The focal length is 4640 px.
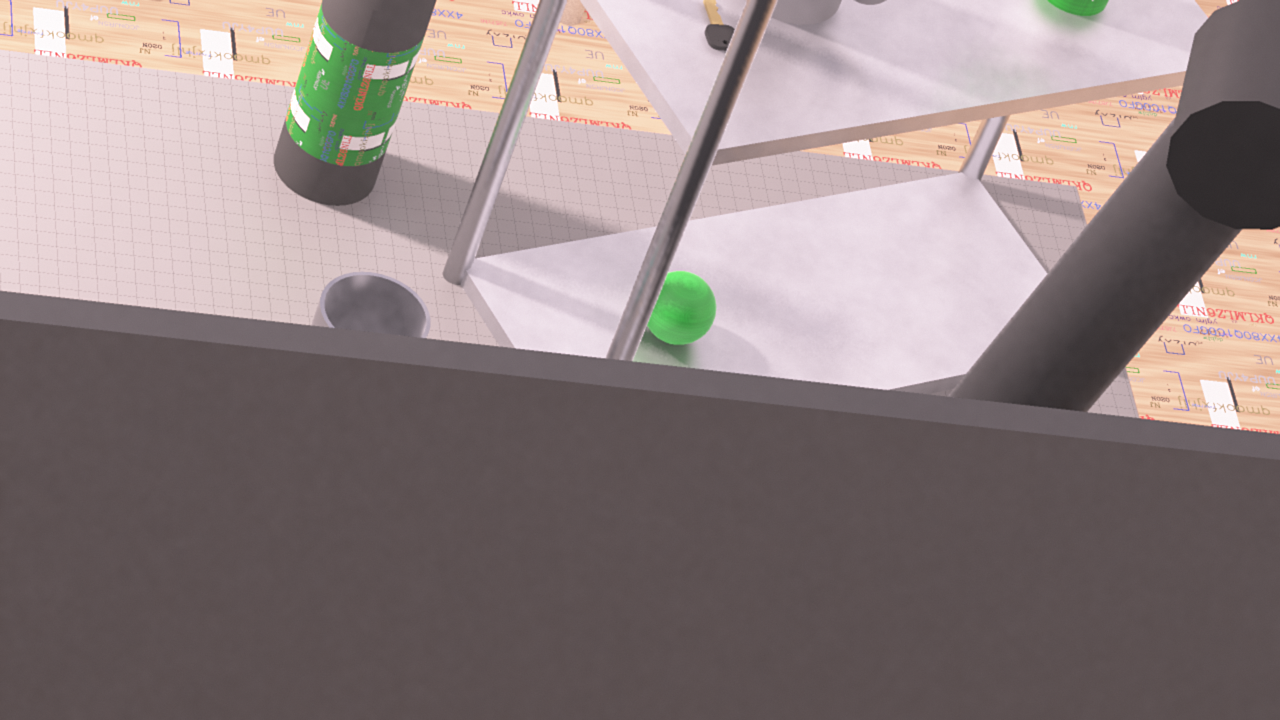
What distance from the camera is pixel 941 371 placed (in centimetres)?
336.3

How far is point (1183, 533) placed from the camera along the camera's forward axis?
99.73 inches

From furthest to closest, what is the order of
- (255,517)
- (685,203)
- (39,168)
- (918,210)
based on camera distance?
(918,210), (39,168), (685,203), (255,517)

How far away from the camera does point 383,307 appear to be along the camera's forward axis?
124.69 inches

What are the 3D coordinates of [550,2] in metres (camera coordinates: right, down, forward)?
(-0.060, -0.241, 3.122)

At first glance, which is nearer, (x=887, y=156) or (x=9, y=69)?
(x=9, y=69)

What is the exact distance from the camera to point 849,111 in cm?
307.7

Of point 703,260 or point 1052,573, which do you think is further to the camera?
point 703,260

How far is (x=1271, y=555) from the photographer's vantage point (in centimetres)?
255.6

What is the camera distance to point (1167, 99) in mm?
4874

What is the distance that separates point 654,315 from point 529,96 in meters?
0.195

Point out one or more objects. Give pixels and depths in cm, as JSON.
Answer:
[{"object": "ball", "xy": [683, 309], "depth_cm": 326.6}]

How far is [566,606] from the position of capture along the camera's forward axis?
251.3 centimetres

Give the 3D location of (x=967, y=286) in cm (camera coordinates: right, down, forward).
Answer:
(24.3, -5.4, 343.8)

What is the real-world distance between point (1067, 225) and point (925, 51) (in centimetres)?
43.3

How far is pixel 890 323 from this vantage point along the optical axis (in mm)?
3384

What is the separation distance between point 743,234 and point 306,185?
32.9 centimetres

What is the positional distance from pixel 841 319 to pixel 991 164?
1371 millimetres
